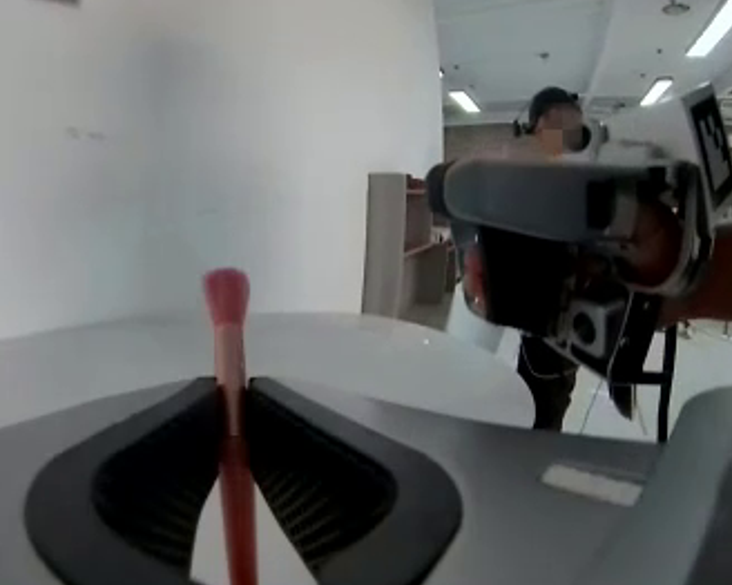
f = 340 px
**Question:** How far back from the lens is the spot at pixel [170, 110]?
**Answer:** 18.4 in.

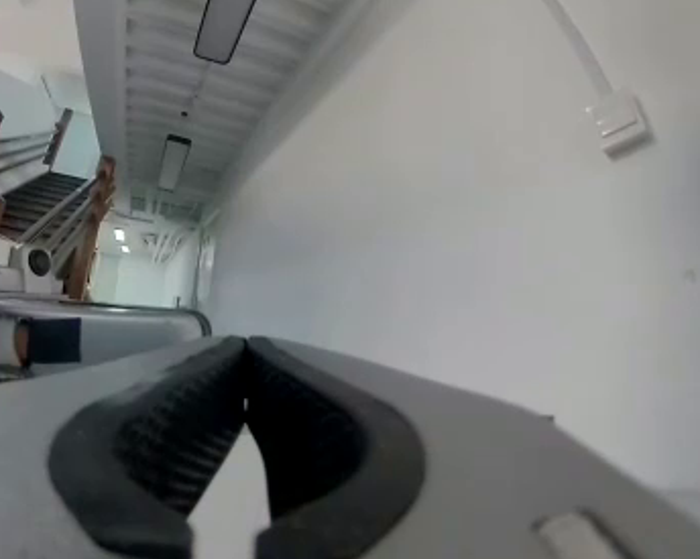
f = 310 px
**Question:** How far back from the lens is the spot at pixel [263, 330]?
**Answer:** 68.2 in.

